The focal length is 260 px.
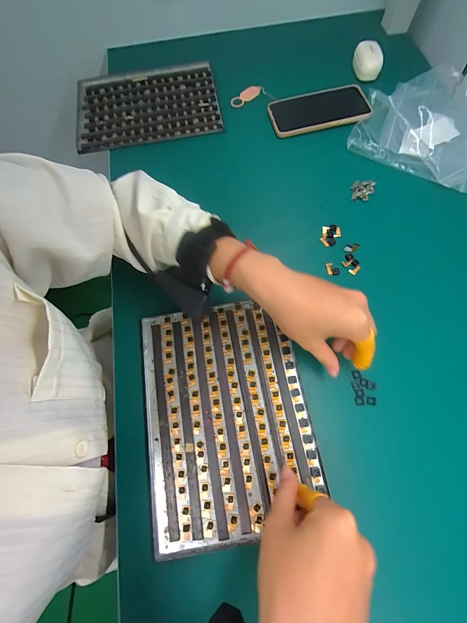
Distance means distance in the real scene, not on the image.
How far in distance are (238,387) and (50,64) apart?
0.612 metres

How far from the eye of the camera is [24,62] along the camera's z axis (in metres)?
0.445

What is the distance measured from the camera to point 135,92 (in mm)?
469

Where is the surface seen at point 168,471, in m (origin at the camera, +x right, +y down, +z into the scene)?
(-0.071, 0.174, 0.280)

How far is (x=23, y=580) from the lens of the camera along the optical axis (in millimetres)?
157

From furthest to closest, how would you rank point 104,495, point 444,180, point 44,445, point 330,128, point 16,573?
point 330,128
point 444,180
point 104,495
point 44,445
point 16,573

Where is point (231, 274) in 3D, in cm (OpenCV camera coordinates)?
(-0.2, -3.5, 24.2)

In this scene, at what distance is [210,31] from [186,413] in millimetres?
702

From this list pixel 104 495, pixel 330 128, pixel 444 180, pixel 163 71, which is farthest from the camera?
pixel 163 71

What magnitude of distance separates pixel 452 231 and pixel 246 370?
0.404 metres

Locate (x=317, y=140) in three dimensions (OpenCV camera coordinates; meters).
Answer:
(0.141, -0.285, 0.432)

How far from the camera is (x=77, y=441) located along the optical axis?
0.693ft

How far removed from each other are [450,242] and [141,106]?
0.577 meters

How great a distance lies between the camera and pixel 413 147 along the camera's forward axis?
0.399 meters

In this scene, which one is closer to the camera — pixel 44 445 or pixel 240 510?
pixel 44 445

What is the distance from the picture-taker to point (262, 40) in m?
0.614

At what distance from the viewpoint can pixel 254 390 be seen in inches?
11.91

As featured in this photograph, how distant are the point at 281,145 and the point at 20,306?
1.431ft

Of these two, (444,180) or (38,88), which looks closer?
(444,180)

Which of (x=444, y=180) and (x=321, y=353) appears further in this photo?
(x=444, y=180)

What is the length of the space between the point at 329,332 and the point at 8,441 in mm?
254

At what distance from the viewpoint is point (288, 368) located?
0.309 metres

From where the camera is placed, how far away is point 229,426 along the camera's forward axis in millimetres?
292
